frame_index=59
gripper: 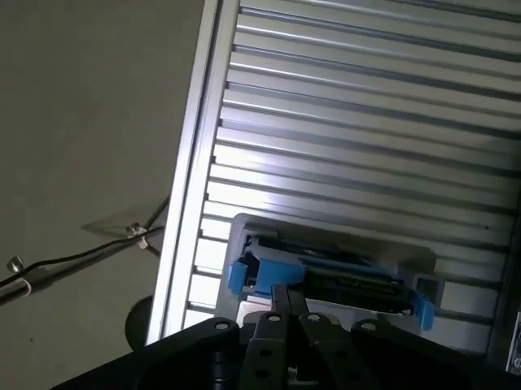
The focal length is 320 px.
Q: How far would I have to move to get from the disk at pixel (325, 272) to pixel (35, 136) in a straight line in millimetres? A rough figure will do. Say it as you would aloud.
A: One thousand three hundred thirty millimetres
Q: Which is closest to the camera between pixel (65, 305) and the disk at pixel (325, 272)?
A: The disk at pixel (325, 272)
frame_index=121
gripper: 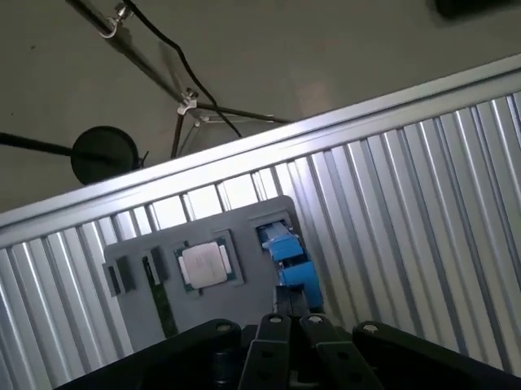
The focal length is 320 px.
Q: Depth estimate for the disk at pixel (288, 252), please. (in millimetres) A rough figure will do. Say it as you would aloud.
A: One hundred ninety-three millimetres
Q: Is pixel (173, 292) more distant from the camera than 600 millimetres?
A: Nope
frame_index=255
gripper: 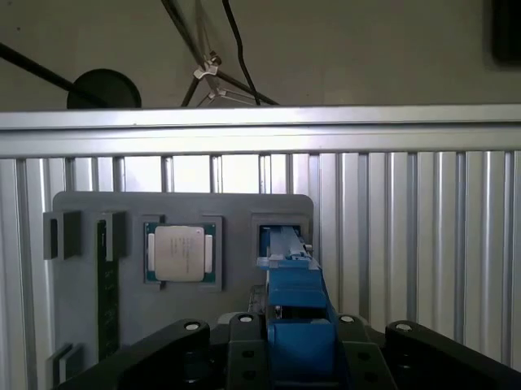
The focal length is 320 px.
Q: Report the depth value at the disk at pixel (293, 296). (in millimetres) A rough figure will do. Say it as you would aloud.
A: One hundred twenty millimetres
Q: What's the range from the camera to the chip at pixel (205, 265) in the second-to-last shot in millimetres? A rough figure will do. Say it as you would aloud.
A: Three hundred twenty-five millimetres
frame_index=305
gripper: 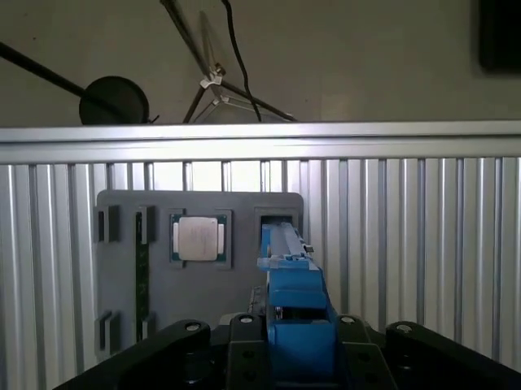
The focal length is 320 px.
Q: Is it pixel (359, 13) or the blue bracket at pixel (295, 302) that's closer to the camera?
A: The blue bracket at pixel (295, 302)
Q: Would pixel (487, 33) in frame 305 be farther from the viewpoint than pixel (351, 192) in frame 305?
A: Yep
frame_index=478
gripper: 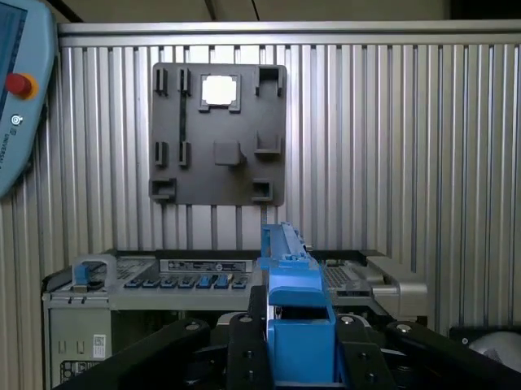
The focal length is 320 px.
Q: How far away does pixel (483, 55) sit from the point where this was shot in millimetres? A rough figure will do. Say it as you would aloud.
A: Five hundred nine millimetres
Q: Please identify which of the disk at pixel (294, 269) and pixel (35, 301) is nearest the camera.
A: The disk at pixel (294, 269)
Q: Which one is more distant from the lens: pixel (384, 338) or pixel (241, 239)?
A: Pixel (241, 239)
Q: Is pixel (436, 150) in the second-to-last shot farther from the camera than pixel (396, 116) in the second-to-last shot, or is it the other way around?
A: Pixel (396, 116) in the second-to-last shot
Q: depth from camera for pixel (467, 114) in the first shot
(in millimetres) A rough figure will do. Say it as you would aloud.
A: Three hundred forty-three millimetres
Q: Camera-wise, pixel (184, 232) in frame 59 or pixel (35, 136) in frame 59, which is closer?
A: Pixel (184, 232) in frame 59
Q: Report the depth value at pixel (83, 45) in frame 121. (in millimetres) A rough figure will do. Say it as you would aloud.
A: One thousand one hundred forty-seven millimetres
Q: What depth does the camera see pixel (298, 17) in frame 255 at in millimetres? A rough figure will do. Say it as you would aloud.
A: One thousand seventy millimetres
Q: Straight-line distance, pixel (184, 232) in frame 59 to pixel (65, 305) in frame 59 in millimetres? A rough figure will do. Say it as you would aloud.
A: One thousand seventy-three millimetres
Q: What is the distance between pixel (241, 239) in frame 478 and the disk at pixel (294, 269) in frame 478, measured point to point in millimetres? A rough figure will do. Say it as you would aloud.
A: Three hundred eighty-four millimetres
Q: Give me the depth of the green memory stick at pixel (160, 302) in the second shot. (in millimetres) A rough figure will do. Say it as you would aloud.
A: Three hundred twenty-eight millimetres
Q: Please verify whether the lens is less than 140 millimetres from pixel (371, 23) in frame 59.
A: Nope
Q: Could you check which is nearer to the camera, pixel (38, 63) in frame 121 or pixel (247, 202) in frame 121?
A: Pixel (247, 202) in frame 121
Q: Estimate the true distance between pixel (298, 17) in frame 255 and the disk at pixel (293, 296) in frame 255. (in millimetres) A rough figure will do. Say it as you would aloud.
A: One thousand one hundred fifty-five millimetres
